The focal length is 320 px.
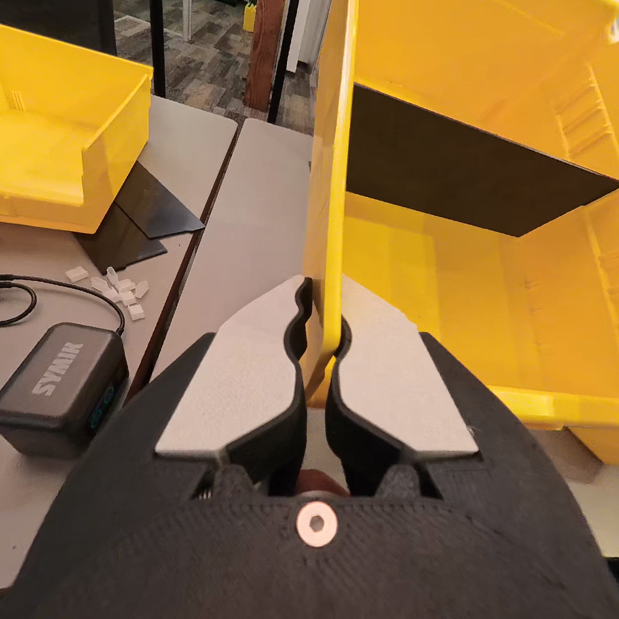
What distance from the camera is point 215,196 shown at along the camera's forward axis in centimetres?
49.6

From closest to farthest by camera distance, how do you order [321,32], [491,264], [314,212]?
[314,212] < [491,264] < [321,32]

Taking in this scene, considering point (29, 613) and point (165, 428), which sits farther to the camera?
point (165, 428)

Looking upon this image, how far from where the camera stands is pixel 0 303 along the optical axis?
0.958ft

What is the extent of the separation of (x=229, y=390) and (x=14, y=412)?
0.193 m

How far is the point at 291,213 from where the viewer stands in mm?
498

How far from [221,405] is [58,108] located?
637 millimetres

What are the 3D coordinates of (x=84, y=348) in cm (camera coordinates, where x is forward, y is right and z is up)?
(22.7, -15.4, -2.6)

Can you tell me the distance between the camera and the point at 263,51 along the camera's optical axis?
229.7cm

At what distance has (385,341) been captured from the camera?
0.089 m

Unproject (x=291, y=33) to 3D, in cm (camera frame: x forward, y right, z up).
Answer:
(165.0, -9.2, 144.3)

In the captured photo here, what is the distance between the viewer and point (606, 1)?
0.210 metres

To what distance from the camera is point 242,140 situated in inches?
24.17

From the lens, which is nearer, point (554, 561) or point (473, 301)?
point (554, 561)

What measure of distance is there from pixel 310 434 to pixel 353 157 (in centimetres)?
22.0

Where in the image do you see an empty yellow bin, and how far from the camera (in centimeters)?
(475, 42), 23.9 centimeters

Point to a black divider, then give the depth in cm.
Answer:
(454, 175), 20.1 cm

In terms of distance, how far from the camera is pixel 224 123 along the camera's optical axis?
0.659 meters
